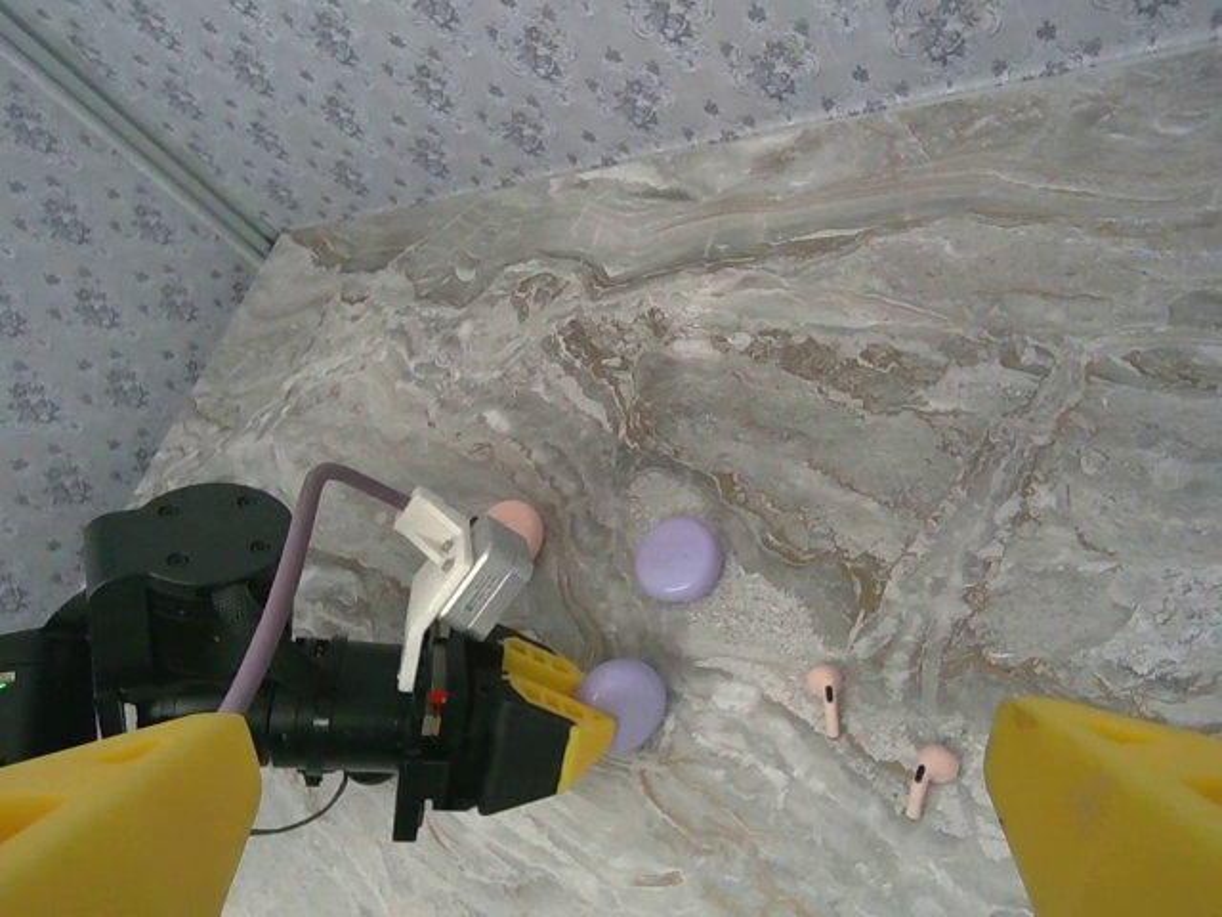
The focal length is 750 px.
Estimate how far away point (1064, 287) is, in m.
0.401
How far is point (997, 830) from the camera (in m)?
0.301
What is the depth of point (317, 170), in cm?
78.8
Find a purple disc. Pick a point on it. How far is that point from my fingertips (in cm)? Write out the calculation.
Where the fingertips would meet: at (622, 741), depth ≈ 9.3 cm
Purple disc: at (621, 688), depth ≈ 36.8 cm
Forward = object depth - fingertip depth = 36.8 - 9.3 = 27.5 cm
Right of the fingertips ≈ 0.3 cm
Down from the fingertips ≈ 7.8 cm
Total distance = sqrt(forward^2 + right^2 + down^2) = sqrt(27.5^2 + 0.3^2 + 7.8^2) = 28.6 cm
